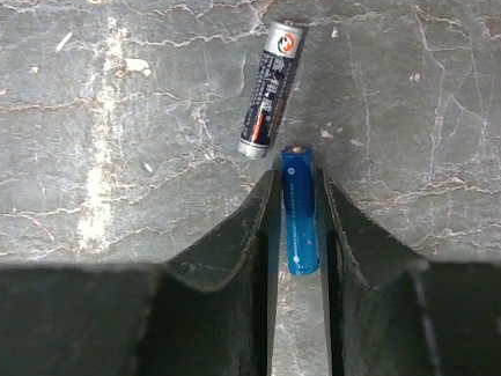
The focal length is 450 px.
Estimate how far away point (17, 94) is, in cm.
14.2
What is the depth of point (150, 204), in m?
0.153
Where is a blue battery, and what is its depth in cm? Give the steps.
Position in the image: (301, 214)
Edge pixels: (296, 147), (304, 275)
Apparent span = √((304 − 296)² + (275 − 147)²) = 128 px
Real span ≈ 4.4 cm
Distance = focal length × real span ÷ apparent span = 450 × 4.4 ÷ 128 = 15.5 cm
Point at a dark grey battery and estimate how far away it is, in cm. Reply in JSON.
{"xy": [271, 87], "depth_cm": 13.7}
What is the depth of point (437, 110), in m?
0.151
